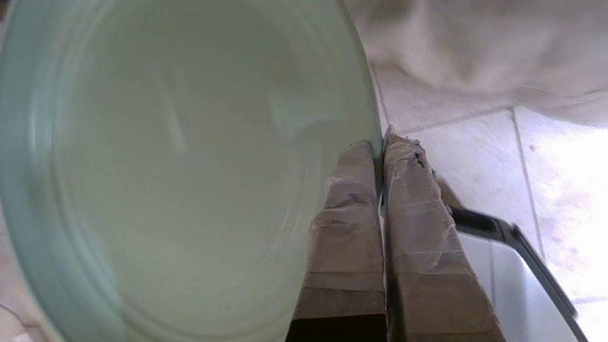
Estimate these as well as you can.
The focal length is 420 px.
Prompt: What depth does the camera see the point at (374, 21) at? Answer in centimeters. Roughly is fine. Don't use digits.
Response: twenty centimetres

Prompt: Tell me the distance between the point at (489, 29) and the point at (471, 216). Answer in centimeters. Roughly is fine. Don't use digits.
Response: thirty-two centimetres

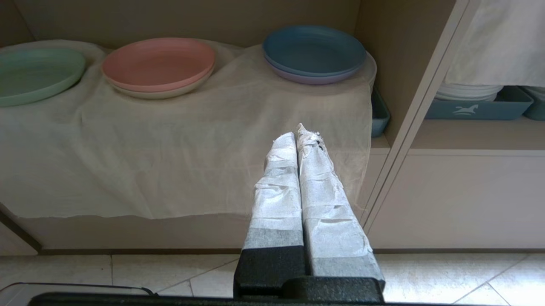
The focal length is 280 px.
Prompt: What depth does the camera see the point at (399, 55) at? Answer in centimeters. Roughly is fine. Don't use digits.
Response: forty-four centimetres

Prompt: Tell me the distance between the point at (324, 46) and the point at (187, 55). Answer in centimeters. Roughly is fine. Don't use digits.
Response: twenty-seven centimetres

